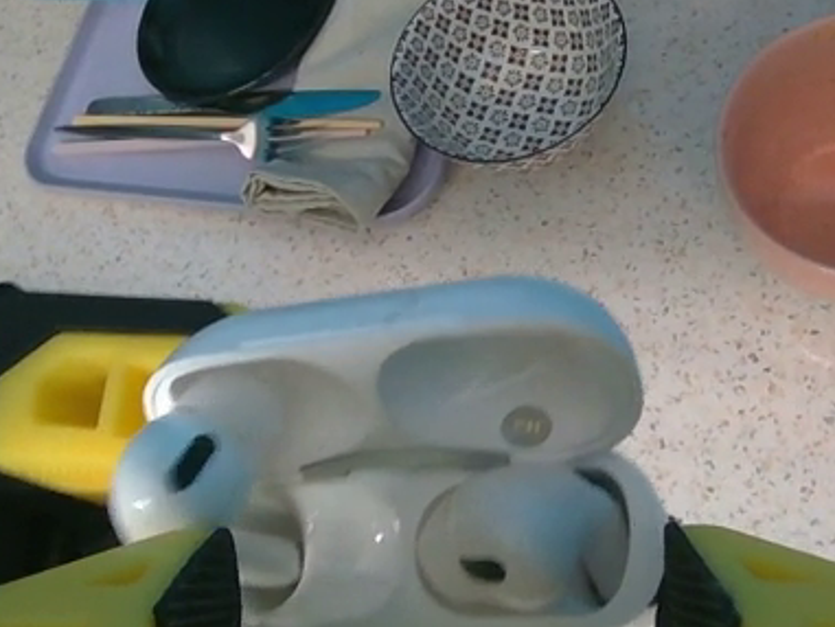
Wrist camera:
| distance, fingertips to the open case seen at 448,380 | 2 centimetres |
